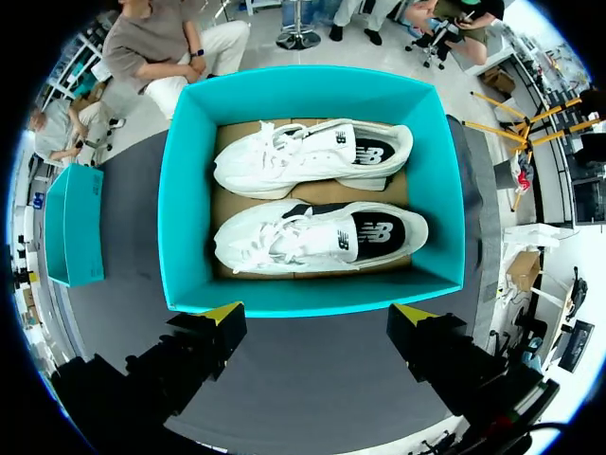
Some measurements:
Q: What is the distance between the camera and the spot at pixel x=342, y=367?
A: 33.3cm
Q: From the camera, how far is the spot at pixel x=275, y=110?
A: 28.3cm
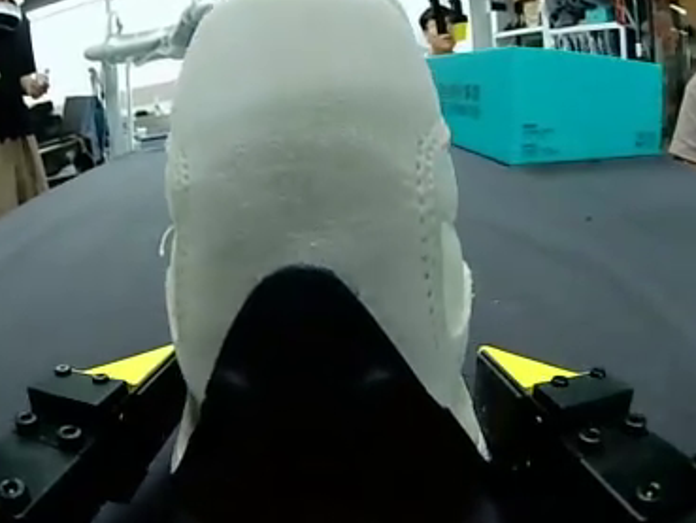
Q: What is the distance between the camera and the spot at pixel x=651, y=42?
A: 212.8cm
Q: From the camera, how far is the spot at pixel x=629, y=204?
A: 27.8cm
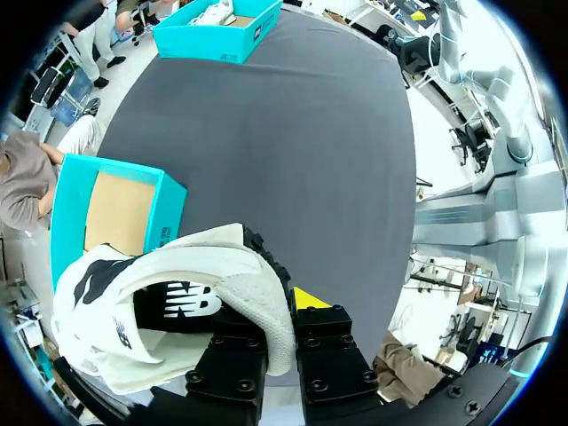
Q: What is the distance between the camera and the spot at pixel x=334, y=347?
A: 6.5cm
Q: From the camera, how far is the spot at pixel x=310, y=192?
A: 42.6cm
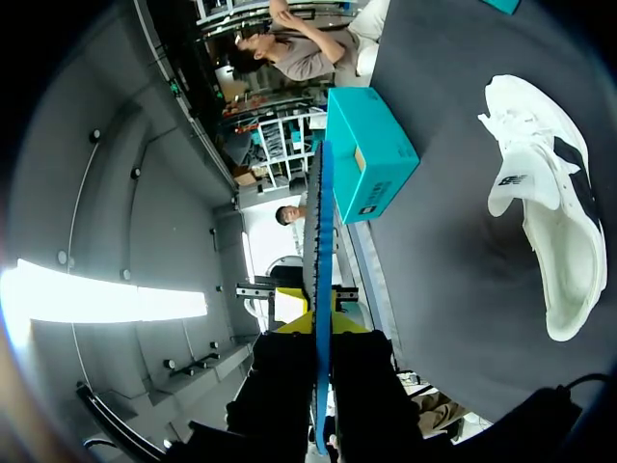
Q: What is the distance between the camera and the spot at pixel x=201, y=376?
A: 199.8cm
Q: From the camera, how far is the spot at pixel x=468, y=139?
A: 24.7cm
